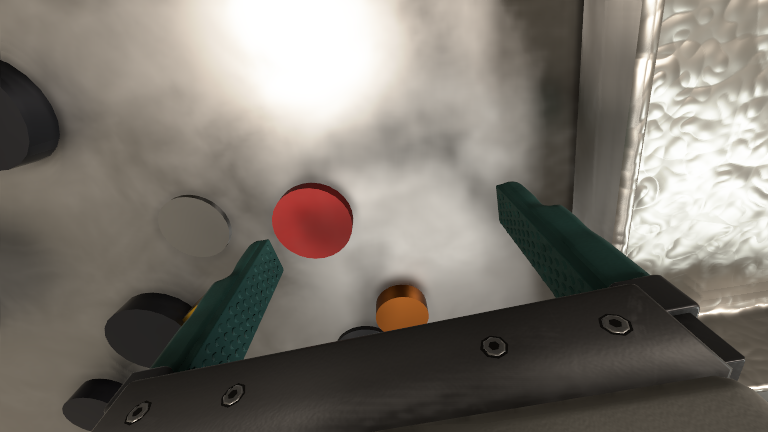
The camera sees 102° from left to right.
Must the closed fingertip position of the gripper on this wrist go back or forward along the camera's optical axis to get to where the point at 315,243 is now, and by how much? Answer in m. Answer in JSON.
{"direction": "forward", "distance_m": 0.057}

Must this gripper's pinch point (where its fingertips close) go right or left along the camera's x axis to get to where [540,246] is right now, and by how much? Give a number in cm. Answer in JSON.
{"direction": "right", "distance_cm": 5.3}

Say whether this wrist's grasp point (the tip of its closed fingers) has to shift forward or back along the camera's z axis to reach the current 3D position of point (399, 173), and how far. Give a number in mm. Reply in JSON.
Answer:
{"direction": "forward", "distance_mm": 46}

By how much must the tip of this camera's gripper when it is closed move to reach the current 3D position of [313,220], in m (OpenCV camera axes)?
(-0.045, -0.004, 0.049)

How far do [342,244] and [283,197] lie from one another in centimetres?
4.9

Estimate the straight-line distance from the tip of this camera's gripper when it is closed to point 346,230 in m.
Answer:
0.058

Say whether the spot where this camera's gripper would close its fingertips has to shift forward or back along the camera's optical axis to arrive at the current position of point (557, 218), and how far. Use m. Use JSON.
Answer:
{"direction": "back", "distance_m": 0.047}

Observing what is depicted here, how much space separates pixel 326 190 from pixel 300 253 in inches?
1.97

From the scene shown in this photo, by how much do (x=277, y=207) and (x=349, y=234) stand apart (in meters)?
0.049

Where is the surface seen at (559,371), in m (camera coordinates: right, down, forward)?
(0.028, 0.024, 0.049)

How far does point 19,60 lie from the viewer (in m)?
0.167

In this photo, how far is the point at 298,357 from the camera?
6.5 cm

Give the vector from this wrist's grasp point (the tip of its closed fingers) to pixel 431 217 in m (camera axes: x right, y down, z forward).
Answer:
(0.033, -0.006, 0.060)

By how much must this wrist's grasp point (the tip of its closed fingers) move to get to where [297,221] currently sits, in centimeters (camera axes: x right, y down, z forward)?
(-5.6, -0.3, 4.9)

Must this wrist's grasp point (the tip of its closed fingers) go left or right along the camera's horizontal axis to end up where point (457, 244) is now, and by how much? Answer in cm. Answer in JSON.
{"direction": "right", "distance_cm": 5.3}

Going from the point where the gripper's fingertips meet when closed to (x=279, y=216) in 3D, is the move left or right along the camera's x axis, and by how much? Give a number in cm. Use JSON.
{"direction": "left", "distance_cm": 6.7}

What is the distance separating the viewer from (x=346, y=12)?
0.160m

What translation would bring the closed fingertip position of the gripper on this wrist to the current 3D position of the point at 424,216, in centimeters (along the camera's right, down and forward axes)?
(2.8, -0.7, 6.0)

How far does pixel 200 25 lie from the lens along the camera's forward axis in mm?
161

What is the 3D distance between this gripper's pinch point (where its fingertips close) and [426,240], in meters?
0.076
